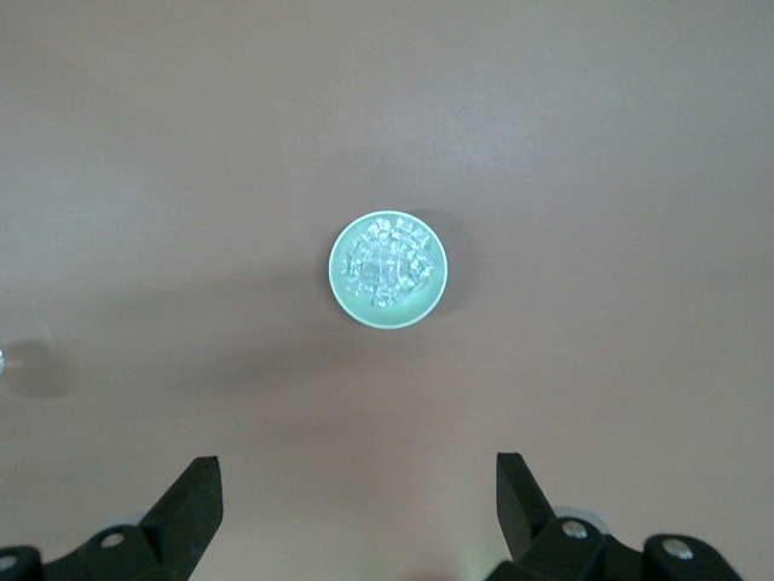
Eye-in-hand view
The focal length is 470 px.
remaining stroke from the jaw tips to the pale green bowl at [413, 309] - 399 millimeters.
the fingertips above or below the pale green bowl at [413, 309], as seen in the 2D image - Below.
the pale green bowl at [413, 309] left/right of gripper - Right.
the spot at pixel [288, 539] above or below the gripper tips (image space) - Below.
